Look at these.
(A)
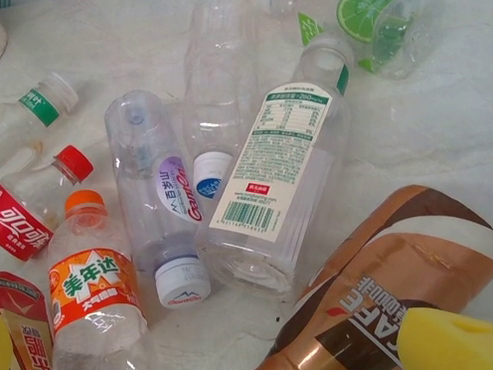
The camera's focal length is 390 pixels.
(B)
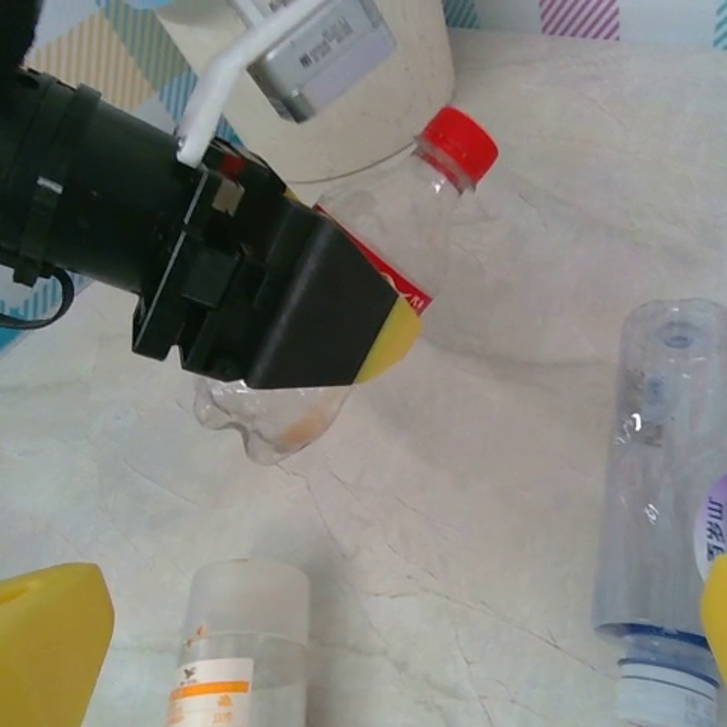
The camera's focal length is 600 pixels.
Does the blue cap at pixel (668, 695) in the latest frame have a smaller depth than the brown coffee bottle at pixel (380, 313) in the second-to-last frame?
Nope
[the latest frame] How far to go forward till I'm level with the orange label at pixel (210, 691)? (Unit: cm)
8.6
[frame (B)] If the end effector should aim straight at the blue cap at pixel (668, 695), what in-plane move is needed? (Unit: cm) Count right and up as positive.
9.0, -11.4
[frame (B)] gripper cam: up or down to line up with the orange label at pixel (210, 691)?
down
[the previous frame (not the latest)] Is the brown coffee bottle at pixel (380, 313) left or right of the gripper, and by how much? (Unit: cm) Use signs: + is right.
7.9
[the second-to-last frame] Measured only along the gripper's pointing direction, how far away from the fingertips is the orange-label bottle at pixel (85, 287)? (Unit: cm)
10.6
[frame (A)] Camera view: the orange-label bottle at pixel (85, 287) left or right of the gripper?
left
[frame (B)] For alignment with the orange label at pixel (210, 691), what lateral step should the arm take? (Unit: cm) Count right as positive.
-7.5
